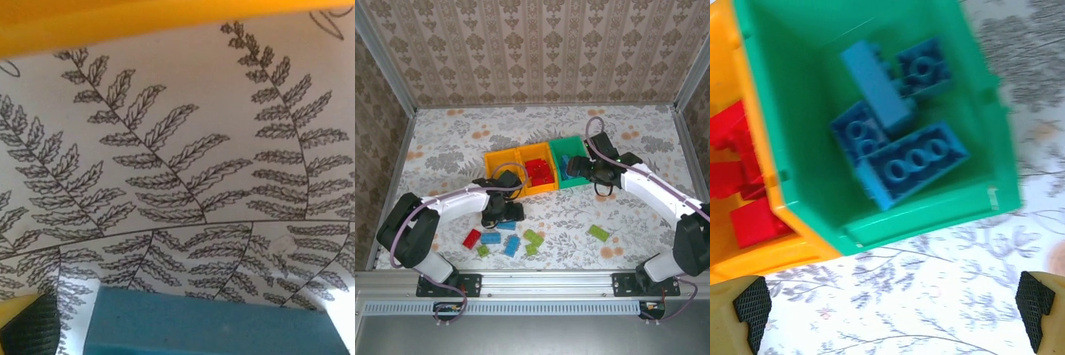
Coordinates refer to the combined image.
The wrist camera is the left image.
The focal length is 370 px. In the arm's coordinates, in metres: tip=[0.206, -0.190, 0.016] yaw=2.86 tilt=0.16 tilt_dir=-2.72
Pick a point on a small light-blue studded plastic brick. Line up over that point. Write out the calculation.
Small light-blue studded plastic brick: at (217, 345)
Where the gripper would land: (213, 310)
Error right in the picture ≈ 0.000 m
Error up in the picture ≈ -0.004 m
Picture right, in the arm's axes = (cos(yaw), sin(yaw)) = (cos(2.86), sin(2.86)) = (-0.961, 0.278)
Picture up, in the arm's axes = (-sin(yaw), cos(yaw)) = (-0.278, -0.961)
Move = error right × picture right + error up × picture up = 0.000 × (-0.961, 0.278) + (-0.004) × (-0.278, -0.961) = (0.001, 0.004) m
Target = tip + move = (0.206, -0.190) + (0.001, 0.004) = (0.207, -0.186) m
Length of the move = √(0.001² + 0.004²) = 0.004 m
Lined up before moving (within 0.02 m)? 0.004 < 0.02, so yes
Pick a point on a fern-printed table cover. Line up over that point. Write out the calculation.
Fern-printed table cover: at (202, 182)
Where the gripper would land: (213, 310)
Error right in the picture ≈ -0.001 m
Error up in the picture ≈ 0.033 m
Picture right, in the arm's axes = (cos(yaw), sin(yaw)) = (cos(2.86), sin(2.86)) = (-0.961, 0.278)
Picture up, in the arm's axes = (-sin(yaw), cos(yaw)) = (-0.278, -0.961)
Move = error right × picture right + error up × picture up = -0.001 × (-0.961, 0.278) + 0.033 × (-0.278, -0.961) = (-0.008, -0.032) m
Target = tip + move = (0.206, -0.190) + (-0.008, -0.032) = (0.198, -0.222) m
Length of the move = √((-0.008)² + (-0.032)²) = 0.033 m
Lined up before moving (within 0.02 m)? 0.033 ≥ 0.02, so no
